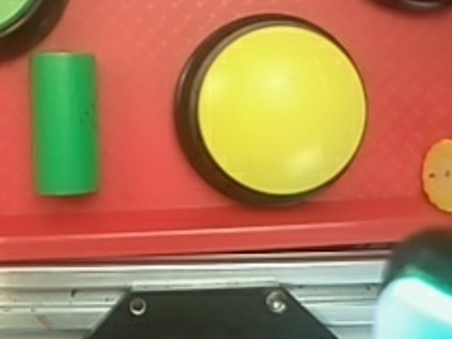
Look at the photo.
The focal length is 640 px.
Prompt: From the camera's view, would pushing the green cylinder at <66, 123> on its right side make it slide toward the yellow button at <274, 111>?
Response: no

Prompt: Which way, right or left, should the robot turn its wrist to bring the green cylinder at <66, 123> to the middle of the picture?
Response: left

